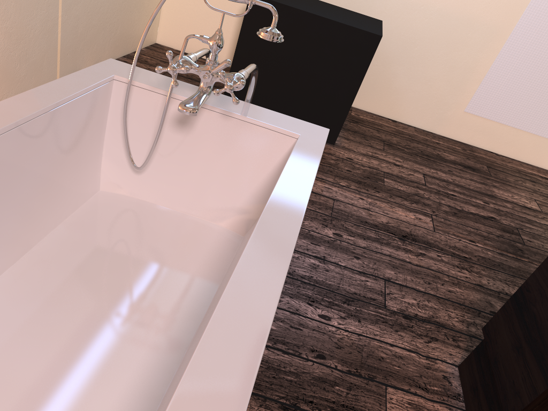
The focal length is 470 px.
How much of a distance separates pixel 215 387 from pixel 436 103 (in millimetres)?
4063

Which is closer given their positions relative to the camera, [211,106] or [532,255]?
[211,106]

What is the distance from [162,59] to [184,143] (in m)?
2.76

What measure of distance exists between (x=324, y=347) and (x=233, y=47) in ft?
10.9

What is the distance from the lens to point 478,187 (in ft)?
11.4

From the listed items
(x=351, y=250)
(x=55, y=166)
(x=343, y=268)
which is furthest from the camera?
(x=351, y=250)

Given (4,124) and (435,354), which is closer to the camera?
(4,124)

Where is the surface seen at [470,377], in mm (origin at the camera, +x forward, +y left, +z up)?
(1717, -710, -554)

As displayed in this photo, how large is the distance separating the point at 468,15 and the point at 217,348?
13.0 feet

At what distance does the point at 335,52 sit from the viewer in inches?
121

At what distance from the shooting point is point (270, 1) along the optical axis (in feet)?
9.80

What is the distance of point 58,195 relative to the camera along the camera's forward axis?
1396 mm

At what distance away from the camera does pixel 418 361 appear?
1.80 m

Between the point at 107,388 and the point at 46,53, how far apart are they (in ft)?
8.06

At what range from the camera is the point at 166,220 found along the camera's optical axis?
1.58m

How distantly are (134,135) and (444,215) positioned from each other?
2033mm

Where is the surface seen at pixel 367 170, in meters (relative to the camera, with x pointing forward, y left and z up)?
(3.17, -0.62, 0.36)

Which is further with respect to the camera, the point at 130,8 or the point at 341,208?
the point at 130,8

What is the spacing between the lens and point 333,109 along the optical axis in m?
3.27

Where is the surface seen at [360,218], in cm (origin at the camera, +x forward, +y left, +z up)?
(259, -48, 3)

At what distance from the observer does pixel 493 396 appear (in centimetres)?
154

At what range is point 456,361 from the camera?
1.86m

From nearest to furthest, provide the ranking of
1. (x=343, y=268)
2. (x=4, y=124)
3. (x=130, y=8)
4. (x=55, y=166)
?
(x=4, y=124)
(x=55, y=166)
(x=343, y=268)
(x=130, y=8)
